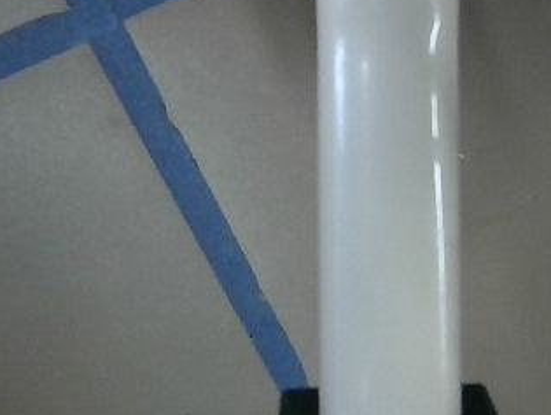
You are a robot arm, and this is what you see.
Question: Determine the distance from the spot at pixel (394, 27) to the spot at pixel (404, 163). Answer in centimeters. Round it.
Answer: 2 cm.

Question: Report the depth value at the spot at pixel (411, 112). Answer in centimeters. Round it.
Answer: 13 cm.

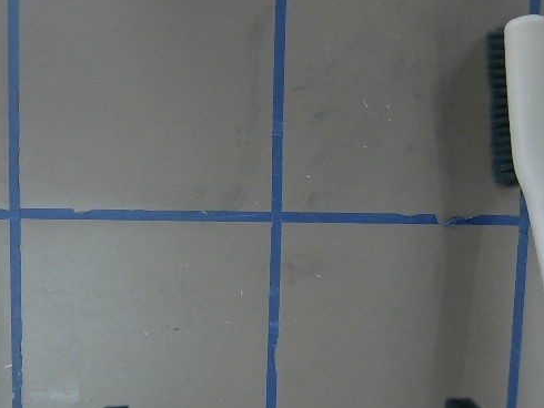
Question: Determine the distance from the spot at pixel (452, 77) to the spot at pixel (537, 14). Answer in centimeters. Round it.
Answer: 8 cm.

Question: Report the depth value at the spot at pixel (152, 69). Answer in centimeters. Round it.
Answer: 47 cm.

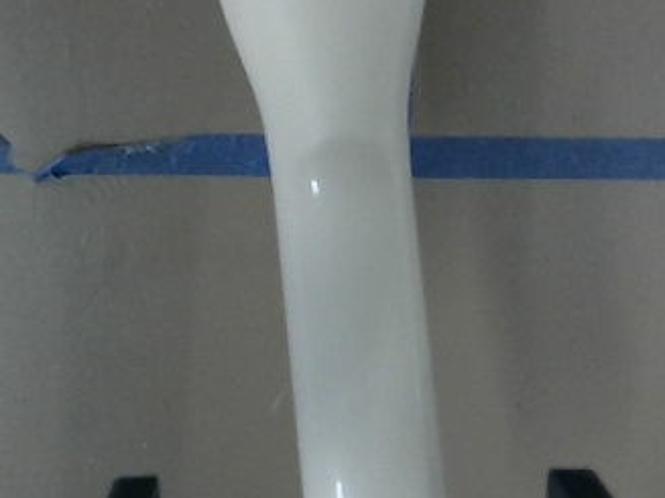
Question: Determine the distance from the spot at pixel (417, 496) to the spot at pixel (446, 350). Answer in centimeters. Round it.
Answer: 8 cm.

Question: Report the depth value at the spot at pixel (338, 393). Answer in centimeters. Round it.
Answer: 15 cm.

